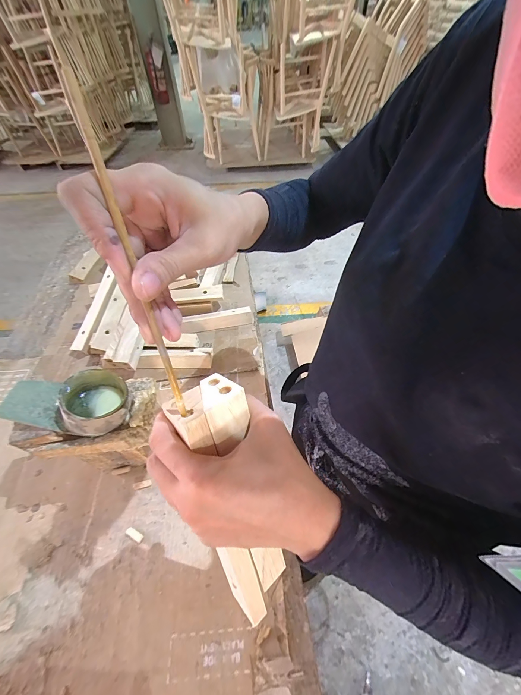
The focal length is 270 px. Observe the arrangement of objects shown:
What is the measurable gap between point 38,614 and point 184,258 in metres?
0.556

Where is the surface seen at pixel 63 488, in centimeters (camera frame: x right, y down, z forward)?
(-35.1, 25.2, 48.7)

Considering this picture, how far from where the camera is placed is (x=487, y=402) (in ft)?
0.476

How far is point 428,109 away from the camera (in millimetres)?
199

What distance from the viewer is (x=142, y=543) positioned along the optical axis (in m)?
0.435

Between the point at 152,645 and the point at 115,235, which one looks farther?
the point at 152,645

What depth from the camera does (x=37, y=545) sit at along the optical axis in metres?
0.437

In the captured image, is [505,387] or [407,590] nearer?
[505,387]

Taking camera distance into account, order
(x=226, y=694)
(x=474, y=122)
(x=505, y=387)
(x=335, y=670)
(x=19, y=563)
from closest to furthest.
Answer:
(x=505, y=387) < (x=474, y=122) < (x=226, y=694) < (x=19, y=563) < (x=335, y=670)

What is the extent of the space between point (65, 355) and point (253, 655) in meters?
0.671

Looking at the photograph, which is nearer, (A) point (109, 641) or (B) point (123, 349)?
(A) point (109, 641)

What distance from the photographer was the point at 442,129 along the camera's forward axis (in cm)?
19.0

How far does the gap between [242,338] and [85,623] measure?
0.546 meters

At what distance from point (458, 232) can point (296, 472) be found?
0.189 m

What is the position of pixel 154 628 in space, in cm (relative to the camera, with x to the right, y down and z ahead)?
(-14.6, 38.8, 37.7)

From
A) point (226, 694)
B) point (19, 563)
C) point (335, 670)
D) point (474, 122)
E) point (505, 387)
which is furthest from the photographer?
point (335, 670)

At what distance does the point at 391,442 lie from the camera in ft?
0.732

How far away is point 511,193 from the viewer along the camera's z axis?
15.4cm

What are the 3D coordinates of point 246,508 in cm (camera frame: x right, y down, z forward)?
(-0.9, 10.3, 17.5)

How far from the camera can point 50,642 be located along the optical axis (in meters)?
0.373

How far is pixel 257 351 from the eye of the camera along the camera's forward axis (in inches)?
25.75

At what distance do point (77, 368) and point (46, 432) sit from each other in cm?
32.0

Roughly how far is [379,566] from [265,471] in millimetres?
97
